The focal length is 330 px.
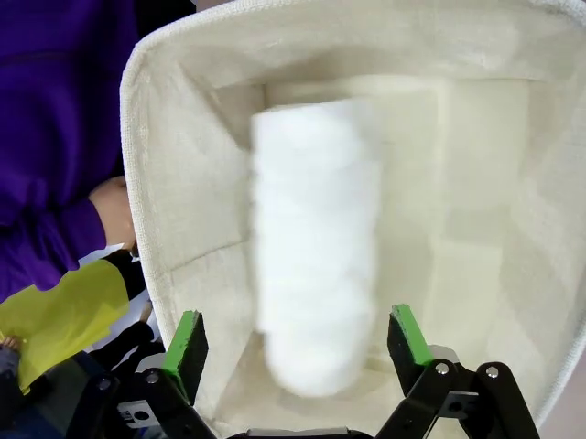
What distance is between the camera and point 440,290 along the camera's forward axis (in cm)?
23.8

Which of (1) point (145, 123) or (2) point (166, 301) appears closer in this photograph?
(1) point (145, 123)

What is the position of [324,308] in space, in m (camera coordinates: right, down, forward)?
(0.021, 0.055, 0.212)

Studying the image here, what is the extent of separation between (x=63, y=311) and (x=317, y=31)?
1.57 metres

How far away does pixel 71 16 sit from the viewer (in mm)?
240

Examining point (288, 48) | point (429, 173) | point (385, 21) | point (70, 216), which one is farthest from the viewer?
point (70, 216)

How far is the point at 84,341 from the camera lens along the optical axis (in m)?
1.31

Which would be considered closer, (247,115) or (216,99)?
(216,99)

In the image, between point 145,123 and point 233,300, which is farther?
point 233,300

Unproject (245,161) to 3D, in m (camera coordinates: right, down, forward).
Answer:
(-0.033, -0.046, 0.233)

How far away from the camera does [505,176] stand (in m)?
0.19

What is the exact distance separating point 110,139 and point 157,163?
228 millimetres

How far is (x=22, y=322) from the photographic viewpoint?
997 mm

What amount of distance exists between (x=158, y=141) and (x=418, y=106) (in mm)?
167

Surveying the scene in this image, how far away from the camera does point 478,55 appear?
0.434 ft

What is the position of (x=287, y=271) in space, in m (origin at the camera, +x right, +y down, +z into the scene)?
(-0.003, 0.029, 0.210)

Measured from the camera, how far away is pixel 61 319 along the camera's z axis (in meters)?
1.19

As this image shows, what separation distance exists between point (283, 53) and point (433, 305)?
0.21 m

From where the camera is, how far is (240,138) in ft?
0.74

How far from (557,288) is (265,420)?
0.23m

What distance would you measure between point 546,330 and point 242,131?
22.6cm

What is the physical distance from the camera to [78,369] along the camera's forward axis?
1.29 m

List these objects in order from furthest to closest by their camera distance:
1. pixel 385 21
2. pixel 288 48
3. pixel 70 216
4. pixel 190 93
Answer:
1. pixel 70 216
2. pixel 190 93
3. pixel 288 48
4. pixel 385 21
